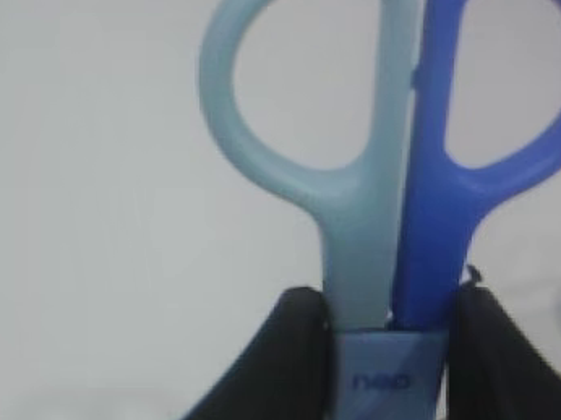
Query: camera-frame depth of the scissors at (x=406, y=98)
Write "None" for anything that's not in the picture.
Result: 10.0 centimetres
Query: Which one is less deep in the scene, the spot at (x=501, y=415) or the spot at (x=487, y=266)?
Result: The spot at (x=501, y=415)
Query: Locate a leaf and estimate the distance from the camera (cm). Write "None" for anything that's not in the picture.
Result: None
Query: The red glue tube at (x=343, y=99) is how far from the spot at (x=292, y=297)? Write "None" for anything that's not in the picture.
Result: None
